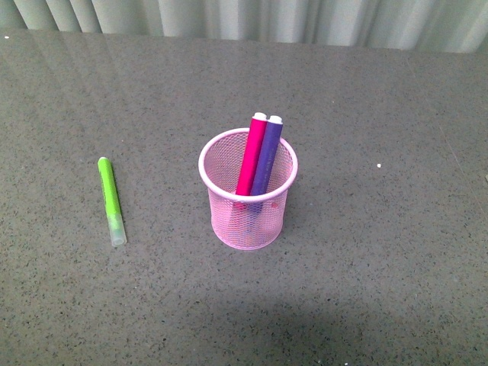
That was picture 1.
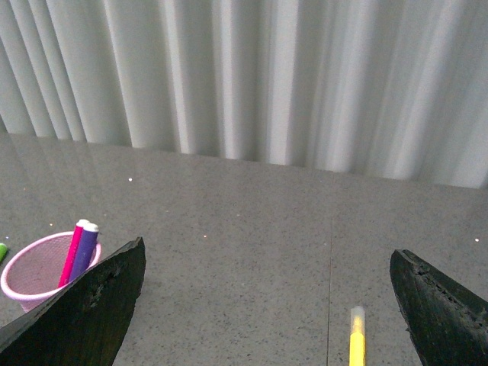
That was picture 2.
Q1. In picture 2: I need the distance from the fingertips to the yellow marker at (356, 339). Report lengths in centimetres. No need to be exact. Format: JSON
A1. {"estimate_cm": 28}

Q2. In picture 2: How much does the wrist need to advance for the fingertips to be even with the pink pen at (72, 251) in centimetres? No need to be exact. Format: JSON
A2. {"estimate_cm": 16}

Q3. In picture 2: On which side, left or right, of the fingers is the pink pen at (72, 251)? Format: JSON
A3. {"estimate": "left"}

